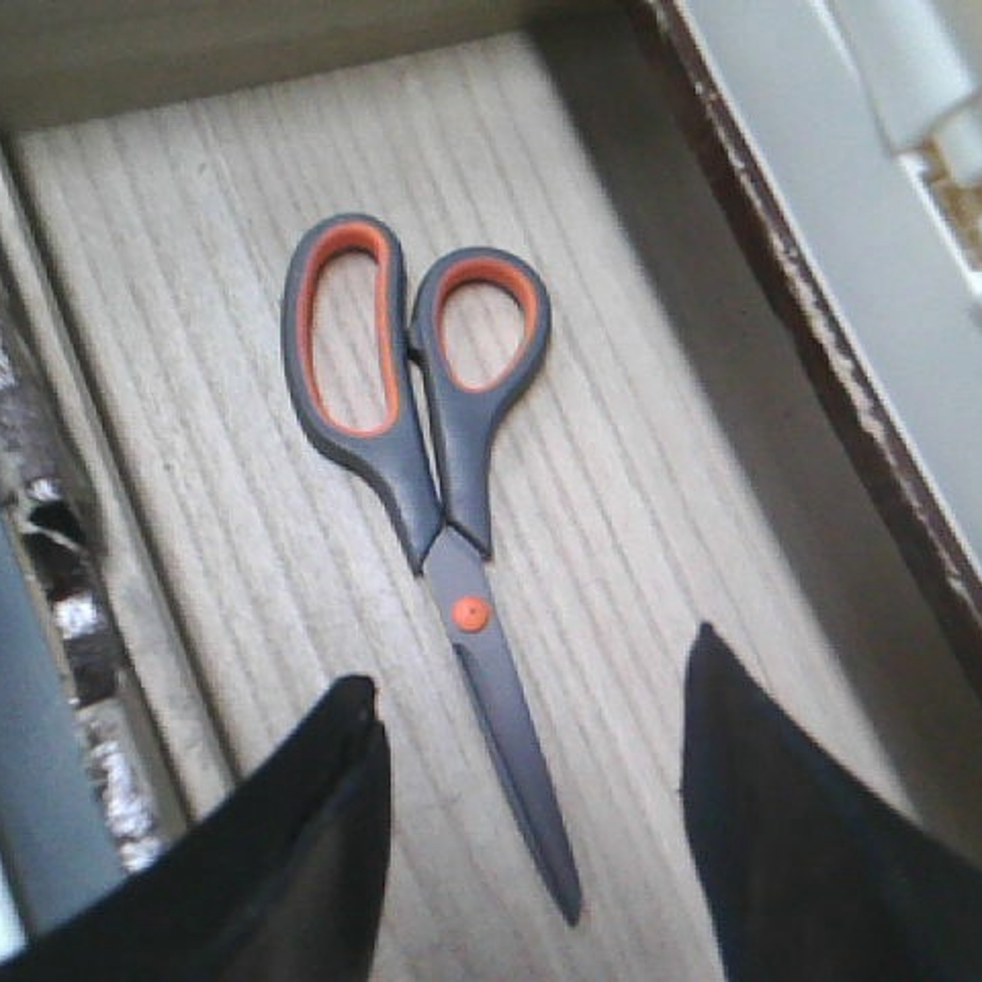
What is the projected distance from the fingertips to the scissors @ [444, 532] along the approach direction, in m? Roughly 0.149 m
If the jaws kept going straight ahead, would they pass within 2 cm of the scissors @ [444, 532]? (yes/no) No
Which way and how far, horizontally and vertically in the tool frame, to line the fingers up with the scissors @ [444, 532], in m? 0.025 m left, 0.041 m down
